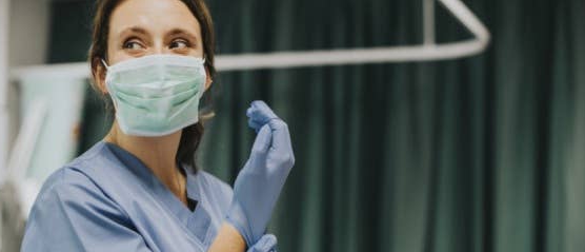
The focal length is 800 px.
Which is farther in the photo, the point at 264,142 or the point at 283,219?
the point at 283,219

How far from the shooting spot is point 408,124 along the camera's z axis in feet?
10.2

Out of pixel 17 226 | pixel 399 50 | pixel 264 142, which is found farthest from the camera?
pixel 17 226

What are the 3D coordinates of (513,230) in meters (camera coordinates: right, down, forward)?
(0.82, 0.38, 2.96)

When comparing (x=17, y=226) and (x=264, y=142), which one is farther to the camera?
(x=17, y=226)

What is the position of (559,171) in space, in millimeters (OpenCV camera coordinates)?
(981, 166, 2951)

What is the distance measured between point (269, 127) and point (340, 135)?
2.10m

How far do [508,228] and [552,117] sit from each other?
0.44 metres

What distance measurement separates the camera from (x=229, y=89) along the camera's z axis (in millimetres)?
3348

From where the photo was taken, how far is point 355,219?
123 inches

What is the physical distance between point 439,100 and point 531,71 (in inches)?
14.3

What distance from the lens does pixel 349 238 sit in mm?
3110

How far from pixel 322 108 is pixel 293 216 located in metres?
0.45

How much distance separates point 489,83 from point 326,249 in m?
0.91

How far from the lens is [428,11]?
10.1 feet

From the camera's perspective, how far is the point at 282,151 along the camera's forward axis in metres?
1.08

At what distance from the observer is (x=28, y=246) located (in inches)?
40.3

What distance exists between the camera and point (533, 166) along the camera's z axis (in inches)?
118

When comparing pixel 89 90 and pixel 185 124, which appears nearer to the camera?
pixel 185 124

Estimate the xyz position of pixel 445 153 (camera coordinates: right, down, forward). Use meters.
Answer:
(0.59, 0.10, 3.07)

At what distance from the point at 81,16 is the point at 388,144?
157 centimetres

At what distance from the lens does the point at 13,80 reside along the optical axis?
3487 millimetres

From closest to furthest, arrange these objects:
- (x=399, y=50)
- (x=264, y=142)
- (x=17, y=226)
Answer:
1. (x=264, y=142)
2. (x=399, y=50)
3. (x=17, y=226)
